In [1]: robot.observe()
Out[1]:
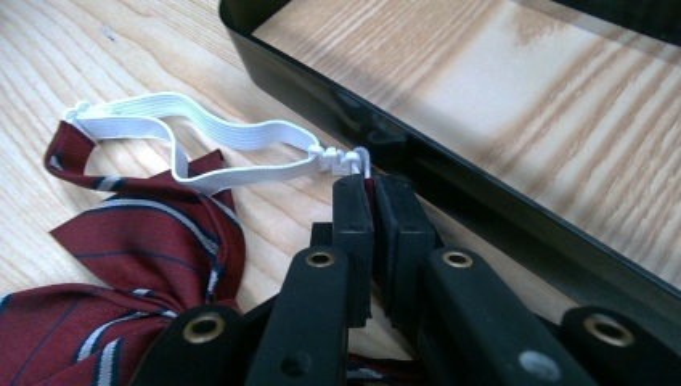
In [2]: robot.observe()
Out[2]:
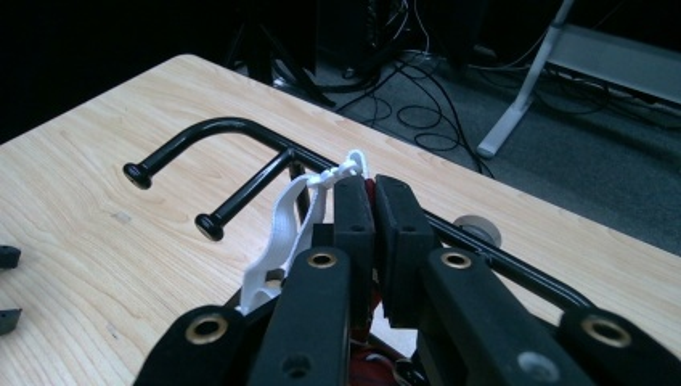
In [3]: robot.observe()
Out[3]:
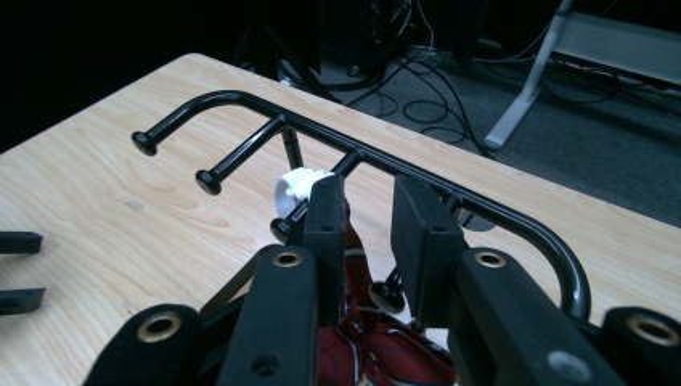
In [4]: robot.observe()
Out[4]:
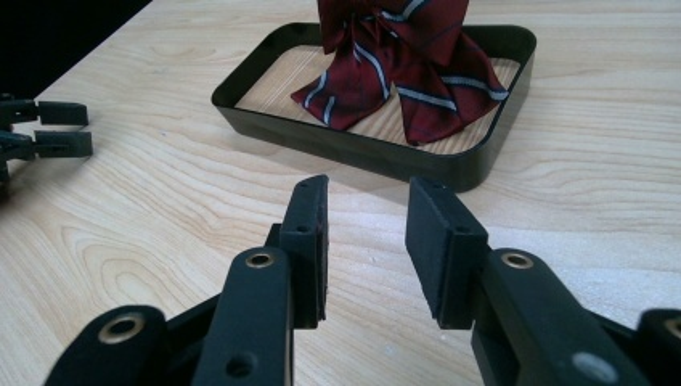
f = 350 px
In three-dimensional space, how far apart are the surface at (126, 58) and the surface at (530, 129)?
About 492 mm.

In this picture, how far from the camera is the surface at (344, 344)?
About 153 mm.

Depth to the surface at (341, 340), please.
About 154 mm.

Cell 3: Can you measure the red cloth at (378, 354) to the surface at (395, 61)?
About 1740 mm.

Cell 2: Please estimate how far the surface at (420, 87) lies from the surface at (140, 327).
About 1563 mm.

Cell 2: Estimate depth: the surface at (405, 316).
About 81 mm.

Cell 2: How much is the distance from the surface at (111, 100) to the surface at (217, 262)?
About 346 mm.

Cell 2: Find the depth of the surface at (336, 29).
About 1548 mm.

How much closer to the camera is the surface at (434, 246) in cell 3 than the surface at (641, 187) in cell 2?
1138 mm.

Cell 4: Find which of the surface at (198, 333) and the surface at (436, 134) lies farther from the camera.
The surface at (436, 134).

